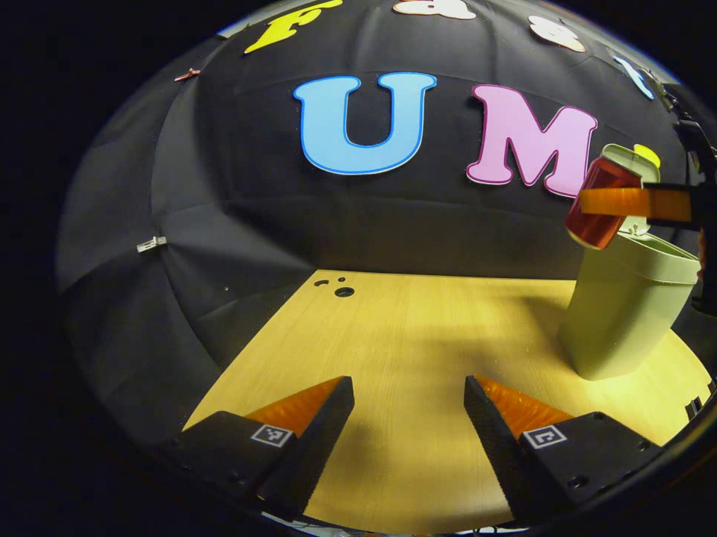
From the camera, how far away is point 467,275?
2.127 feet

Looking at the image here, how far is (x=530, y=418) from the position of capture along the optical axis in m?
0.071

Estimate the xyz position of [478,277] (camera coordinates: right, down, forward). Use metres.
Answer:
(0.356, 0.031, 0.648)

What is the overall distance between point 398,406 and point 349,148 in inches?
23.54

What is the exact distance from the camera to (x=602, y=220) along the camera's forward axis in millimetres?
141

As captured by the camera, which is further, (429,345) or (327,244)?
(327,244)

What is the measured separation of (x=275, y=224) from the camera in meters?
0.664

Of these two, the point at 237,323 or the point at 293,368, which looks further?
the point at 237,323

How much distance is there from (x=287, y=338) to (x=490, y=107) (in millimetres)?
744

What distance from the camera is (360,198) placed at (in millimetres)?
575

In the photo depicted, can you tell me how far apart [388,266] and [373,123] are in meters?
0.447

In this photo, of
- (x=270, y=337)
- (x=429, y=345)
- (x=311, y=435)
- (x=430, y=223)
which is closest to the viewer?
(x=311, y=435)

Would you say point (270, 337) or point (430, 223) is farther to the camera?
point (430, 223)

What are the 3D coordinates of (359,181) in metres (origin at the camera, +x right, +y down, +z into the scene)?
(-0.005, -0.240, 0.549)

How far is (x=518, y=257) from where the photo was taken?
1.858 feet

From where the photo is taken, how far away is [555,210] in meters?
0.451

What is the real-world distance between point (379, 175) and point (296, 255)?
370mm

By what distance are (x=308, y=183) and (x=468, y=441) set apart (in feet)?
2.224

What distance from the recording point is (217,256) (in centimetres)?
65.2

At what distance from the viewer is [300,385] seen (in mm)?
336

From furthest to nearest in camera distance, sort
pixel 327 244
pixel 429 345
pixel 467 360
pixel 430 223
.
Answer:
pixel 327 244 → pixel 430 223 → pixel 429 345 → pixel 467 360

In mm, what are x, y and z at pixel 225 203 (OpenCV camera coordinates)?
(-418, -220, 628)

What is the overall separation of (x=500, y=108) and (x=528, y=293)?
1.893 feet
